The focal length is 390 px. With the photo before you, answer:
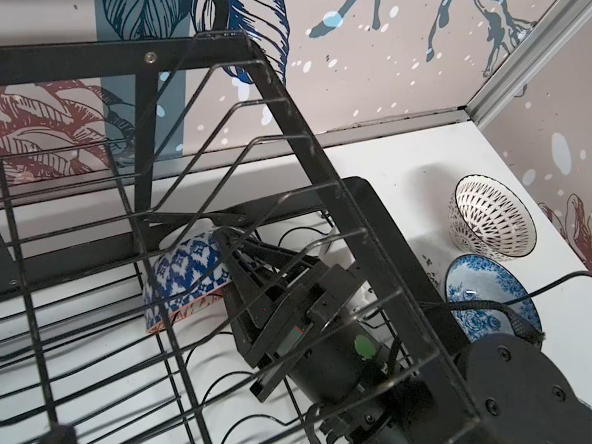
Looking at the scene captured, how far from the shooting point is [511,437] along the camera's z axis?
0.550 feet

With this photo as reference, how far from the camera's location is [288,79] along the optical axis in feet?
1.597

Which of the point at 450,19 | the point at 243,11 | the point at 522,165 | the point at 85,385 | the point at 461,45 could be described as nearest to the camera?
the point at 85,385

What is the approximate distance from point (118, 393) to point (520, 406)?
0.927ft

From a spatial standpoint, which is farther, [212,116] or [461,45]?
[461,45]

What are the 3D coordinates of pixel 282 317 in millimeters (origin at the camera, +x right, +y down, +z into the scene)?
(-9, 52, 234)

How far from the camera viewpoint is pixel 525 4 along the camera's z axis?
1.933 ft

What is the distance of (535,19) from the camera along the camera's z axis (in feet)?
2.067

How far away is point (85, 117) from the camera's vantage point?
382 mm

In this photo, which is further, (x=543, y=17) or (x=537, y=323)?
(x=543, y=17)

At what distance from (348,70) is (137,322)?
0.392m

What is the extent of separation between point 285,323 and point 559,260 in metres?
0.537

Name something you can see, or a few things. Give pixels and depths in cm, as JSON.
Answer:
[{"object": "blue-white bowl", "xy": [183, 275], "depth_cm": 27.3}]

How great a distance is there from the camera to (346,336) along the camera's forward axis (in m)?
0.248

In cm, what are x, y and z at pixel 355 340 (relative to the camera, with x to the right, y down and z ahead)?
(3.6, 6.8, 24.9)

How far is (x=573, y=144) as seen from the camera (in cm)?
66.3

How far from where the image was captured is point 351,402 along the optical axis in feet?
0.747

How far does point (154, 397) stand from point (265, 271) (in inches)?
5.65
